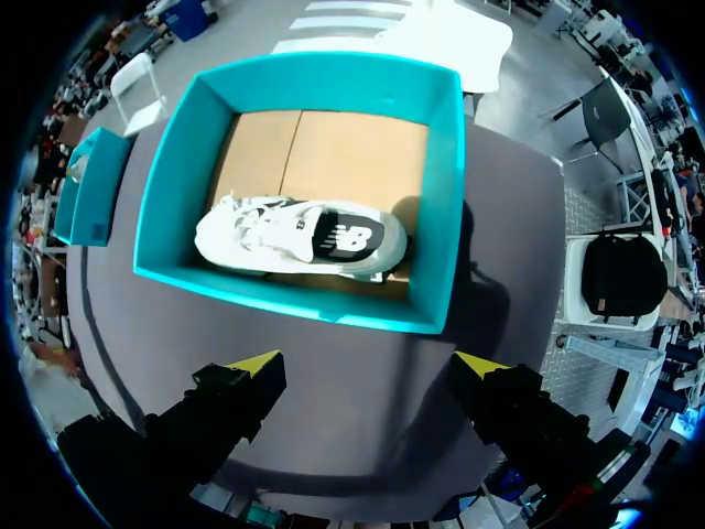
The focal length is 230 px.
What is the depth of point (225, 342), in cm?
32.5
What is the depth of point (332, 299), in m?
0.256
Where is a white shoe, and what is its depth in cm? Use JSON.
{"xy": [297, 237], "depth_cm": 21.2}
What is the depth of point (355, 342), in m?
0.331
